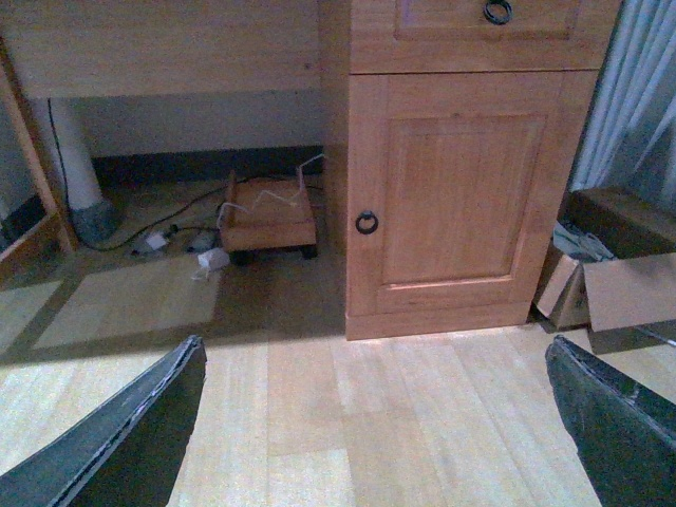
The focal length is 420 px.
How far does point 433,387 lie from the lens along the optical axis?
2.622ft

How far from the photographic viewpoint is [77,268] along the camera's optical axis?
119.4 cm

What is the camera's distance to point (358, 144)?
68.6 cm

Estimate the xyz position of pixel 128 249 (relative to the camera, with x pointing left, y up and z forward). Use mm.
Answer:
(646, 27, 1287)

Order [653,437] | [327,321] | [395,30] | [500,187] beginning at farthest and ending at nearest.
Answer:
[327,321]
[500,187]
[395,30]
[653,437]

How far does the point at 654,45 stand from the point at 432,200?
80.4 cm

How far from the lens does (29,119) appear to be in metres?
1.204

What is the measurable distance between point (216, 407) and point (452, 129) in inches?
24.98

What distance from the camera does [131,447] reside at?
71mm

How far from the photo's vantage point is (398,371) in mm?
834

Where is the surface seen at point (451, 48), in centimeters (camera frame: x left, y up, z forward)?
(-17.0, 31.5, 62.6)

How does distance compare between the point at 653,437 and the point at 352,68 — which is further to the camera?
the point at 352,68

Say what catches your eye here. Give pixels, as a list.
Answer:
- cardboard box (607, 286)

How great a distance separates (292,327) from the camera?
0.954 meters

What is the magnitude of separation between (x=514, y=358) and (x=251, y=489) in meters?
0.564

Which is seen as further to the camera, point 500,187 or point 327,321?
point 327,321

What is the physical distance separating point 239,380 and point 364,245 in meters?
0.357

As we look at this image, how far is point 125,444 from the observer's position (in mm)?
69
